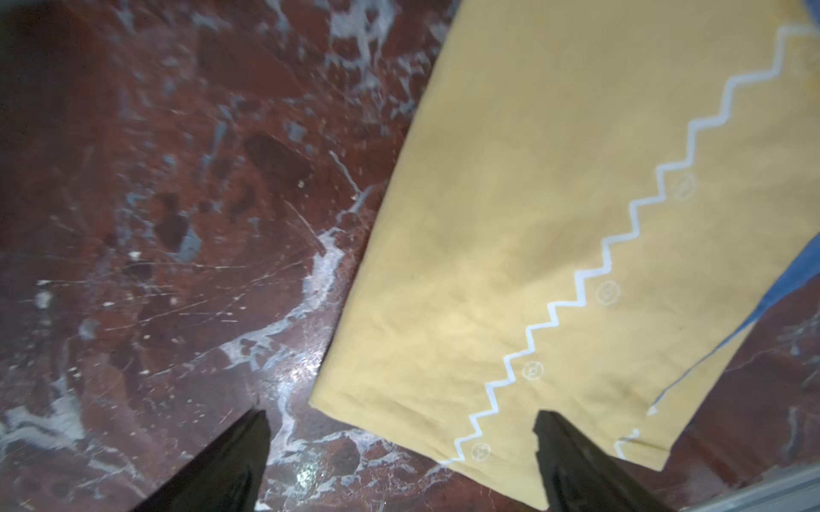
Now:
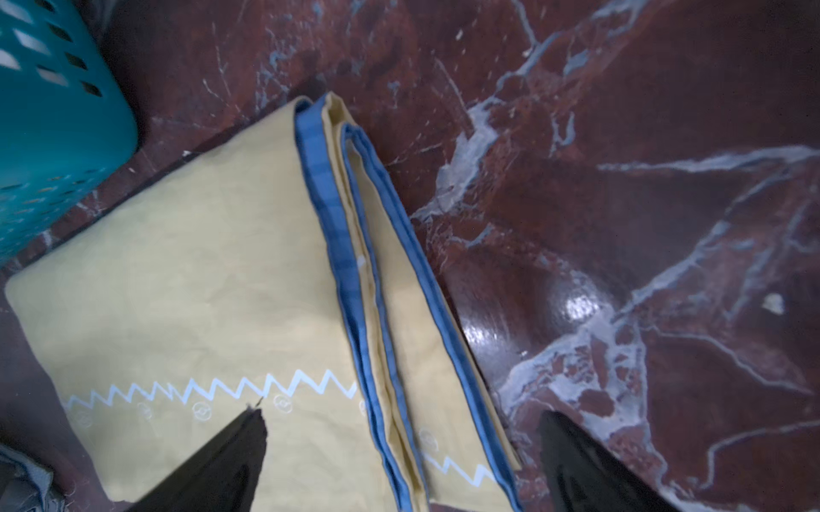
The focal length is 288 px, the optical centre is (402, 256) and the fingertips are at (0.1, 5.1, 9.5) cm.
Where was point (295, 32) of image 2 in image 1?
[150, 178]
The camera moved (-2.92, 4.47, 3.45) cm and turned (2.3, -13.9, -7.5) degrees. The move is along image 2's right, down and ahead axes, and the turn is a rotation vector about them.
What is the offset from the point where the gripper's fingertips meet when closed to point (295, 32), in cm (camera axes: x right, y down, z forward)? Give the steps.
Same point in image 1: (150, 178)
Lens distortion: small
Corrected for the turn = (150, 178) rotated by (-2.3, 13.9, 7.5) degrees = (264, 178)
Shift in y = 178 − 32 = 146 px
Pixels from centre = 178 − 256 = -78 px
Depth = (focal length × move down − pixels from centre × move ahead) ÷ shift = (288 × 4.47 − (-78) × 3.45) ÷ 146 = (1287.36 − (-269.1)) ÷ 146 = 1556.46 ÷ 146 = 10.7 cm
Right of the camera ≈ -4.0 cm
Down from the camera ≈ -7.8 cm
From the fingertips = (right, down, depth) − fingertips = (-4.0, -7.8, 10.7) − (0.1, 5.1, 9.5) = (-4.1, -12.9, 1.2) cm
Between the fingers? no
